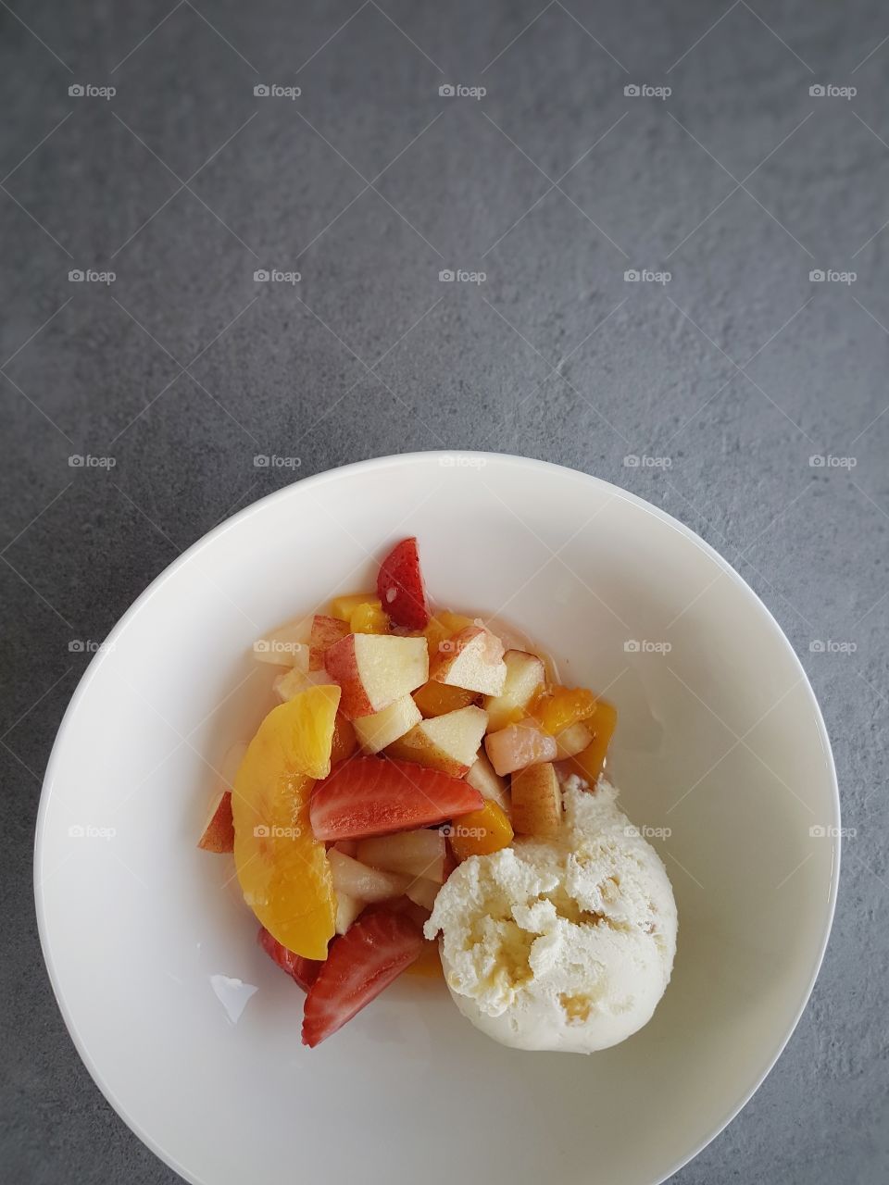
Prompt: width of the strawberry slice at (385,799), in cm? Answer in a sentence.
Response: The estimated width of the strawberry slice at (385,799) is 1.7 cm.

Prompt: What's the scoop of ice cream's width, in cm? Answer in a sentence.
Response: The scoop of ice cream measures 5.5 cm across.

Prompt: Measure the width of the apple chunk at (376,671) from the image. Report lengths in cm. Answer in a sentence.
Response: To grasp the apple chunk at (376,671), the gripper must open about 1.7 cm.

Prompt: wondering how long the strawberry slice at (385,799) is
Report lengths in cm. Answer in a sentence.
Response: Along its longest axis, the strawberry slice at (385,799) measures 3.8 cm.

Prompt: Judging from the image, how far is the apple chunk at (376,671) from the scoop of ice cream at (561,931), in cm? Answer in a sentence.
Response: The direct distance between the apple chunk at (376,671) and the scoop of ice cream at (561,931) works out to 7.0 cm.

